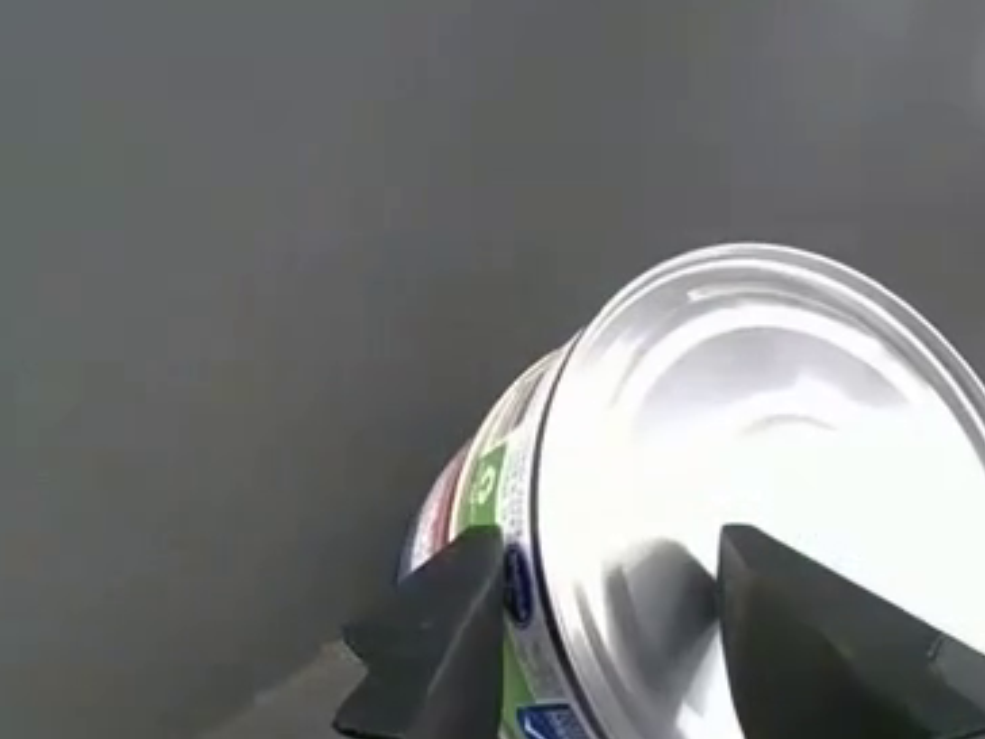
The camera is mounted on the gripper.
Which direction along the image's vertical axis must the gripper shift to point at the plain-lidded silver can @ (759,399)? Answer in JSON.
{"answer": "up"}
If the end effector travels 1 centimetre straight along where it's pointed, does it stop short of the plain-lidded silver can @ (759,399)? Answer in JSON.
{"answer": true}
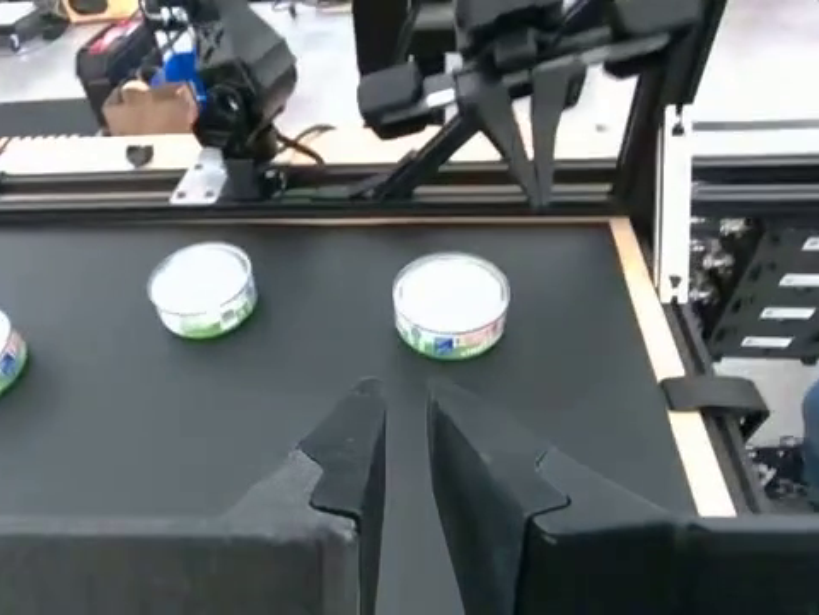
If the end effector travels 17 centimetres straight along where it's pointed, does it stop short of the white-topped tin @ (200,287)? Answer in JSON.
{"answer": true}
